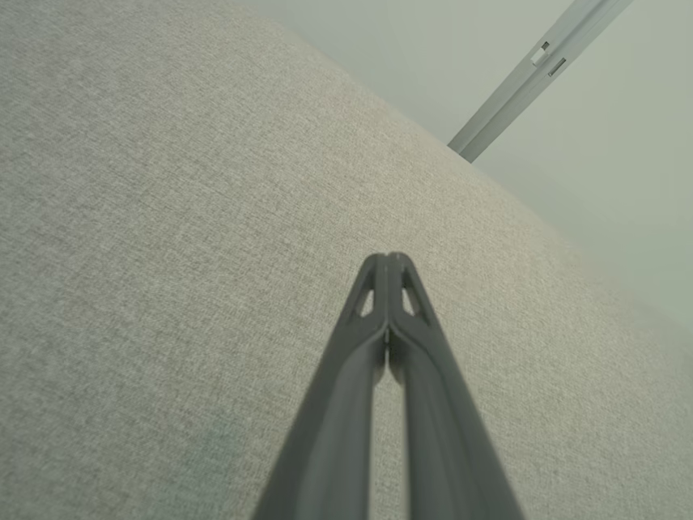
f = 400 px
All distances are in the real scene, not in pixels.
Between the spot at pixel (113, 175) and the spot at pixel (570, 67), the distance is 735 mm.
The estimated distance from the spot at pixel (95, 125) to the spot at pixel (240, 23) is 211 mm.
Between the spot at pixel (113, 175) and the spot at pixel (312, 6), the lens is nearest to the spot at pixel (113, 175).
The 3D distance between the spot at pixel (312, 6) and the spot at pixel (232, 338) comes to 678 mm.
